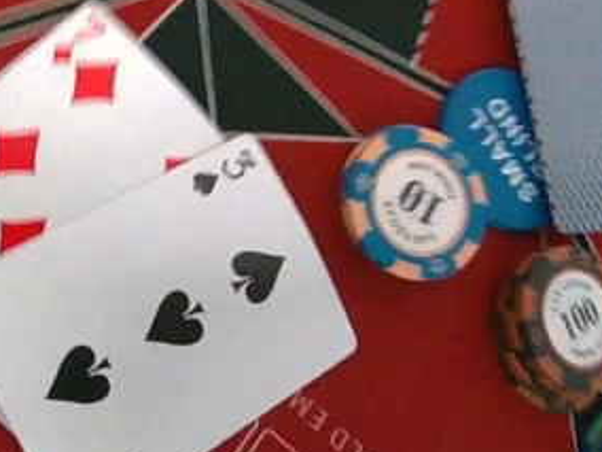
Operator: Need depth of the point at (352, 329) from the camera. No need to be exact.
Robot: ~8in.
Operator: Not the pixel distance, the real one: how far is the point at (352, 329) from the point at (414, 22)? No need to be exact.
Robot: ~4in.
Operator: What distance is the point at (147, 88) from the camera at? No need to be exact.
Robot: ~8in.
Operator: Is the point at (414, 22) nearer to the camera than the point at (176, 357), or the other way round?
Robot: The point at (176, 357).
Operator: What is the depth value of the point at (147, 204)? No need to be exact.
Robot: ~8in.
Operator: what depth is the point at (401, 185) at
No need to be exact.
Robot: ~9in.
